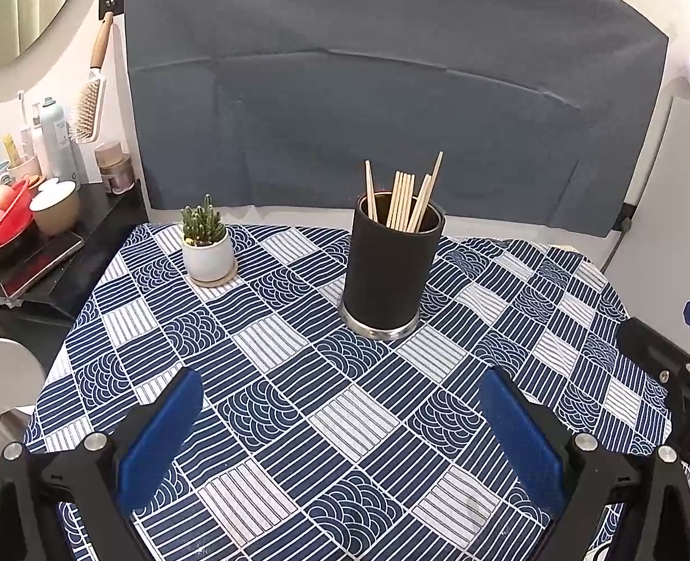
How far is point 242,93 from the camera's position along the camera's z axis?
1.683ft

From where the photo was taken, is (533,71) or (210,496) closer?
(210,496)

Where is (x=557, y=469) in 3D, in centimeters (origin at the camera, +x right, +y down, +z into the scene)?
(5.2, 4.6, 6.1)

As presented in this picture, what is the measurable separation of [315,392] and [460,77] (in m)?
0.565

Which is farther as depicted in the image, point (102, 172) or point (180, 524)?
point (102, 172)

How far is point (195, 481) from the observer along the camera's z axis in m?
0.275

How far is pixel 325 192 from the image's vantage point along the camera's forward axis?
655 millimetres

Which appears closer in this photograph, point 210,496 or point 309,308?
point 210,496

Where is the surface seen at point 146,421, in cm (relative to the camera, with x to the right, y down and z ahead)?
(-5.3, 3.8, 7.5)

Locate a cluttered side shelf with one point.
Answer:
(25,256)

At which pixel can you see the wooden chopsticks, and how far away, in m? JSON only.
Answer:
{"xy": [405, 198], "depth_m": 0.421}

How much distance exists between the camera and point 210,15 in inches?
16.18

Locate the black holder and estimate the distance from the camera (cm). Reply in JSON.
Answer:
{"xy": [392, 268], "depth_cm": 37.9}

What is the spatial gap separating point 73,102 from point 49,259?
281mm

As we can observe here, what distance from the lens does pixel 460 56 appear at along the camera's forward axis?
483mm

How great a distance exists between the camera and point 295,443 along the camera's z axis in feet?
1.069

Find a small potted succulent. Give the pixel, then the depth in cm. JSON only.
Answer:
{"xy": [205, 243], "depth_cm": 45.9}

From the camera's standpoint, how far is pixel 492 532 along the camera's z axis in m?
0.254

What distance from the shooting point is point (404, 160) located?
2.031ft

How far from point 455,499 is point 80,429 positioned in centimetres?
42.6

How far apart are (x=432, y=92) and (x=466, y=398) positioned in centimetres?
50.2
